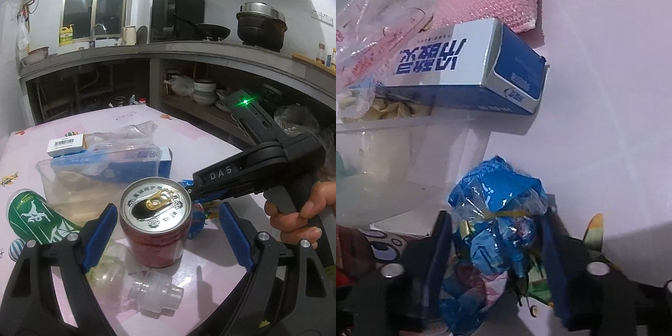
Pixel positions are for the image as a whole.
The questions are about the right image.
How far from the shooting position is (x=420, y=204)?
0.573 feet

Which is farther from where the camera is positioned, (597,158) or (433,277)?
(597,158)

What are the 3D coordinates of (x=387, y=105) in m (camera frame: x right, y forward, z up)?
(-0.091, 0.197, 0.048)

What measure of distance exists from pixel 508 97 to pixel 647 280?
0.320 feet

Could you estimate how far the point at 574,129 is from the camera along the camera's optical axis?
0.409 ft

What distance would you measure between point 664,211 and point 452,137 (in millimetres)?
128

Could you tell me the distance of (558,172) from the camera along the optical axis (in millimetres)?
125

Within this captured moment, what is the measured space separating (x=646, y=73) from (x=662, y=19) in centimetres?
3.4

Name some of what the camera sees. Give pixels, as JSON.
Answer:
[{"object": "clear rectangular plastic tub", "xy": [369, 169]}]

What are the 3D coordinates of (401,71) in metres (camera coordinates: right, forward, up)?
(-0.057, 0.139, 0.053)

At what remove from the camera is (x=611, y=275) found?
70mm

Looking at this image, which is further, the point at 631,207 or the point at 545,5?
the point at 545,5

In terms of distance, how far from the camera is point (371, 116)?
208 millimetres

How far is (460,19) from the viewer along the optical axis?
6.11 inches

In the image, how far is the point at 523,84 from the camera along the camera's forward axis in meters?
0.12

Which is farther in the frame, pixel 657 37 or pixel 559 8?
pixel 559 8

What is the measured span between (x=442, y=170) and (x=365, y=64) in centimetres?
8.1

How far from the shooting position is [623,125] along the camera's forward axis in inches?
4.35
